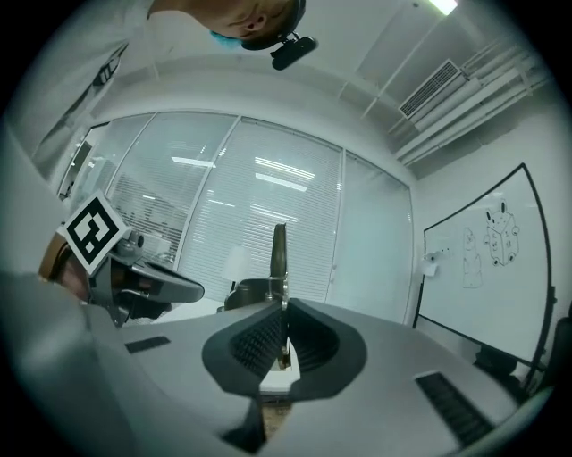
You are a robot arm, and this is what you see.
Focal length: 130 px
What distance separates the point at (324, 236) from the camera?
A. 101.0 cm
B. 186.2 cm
A.
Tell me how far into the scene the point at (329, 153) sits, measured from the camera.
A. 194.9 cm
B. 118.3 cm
B.
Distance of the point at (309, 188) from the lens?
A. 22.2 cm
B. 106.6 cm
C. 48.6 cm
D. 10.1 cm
B.
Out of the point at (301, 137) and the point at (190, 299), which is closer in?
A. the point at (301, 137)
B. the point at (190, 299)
B.
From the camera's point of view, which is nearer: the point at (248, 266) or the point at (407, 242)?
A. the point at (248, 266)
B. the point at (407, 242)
A.
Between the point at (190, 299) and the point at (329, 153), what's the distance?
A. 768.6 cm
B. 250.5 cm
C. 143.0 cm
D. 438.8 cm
C.
